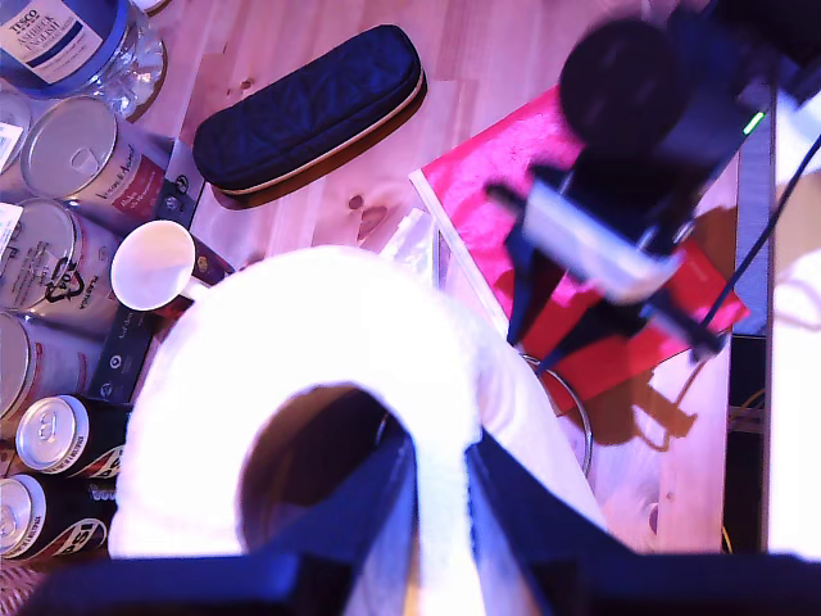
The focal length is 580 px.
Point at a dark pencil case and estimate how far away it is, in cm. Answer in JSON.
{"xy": [307, 117], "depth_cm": 54.0}
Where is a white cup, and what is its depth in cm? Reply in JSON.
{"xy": [155, 263], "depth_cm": 50.7}
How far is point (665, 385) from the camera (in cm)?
44.1
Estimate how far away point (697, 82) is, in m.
0.23
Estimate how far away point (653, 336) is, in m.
0.45
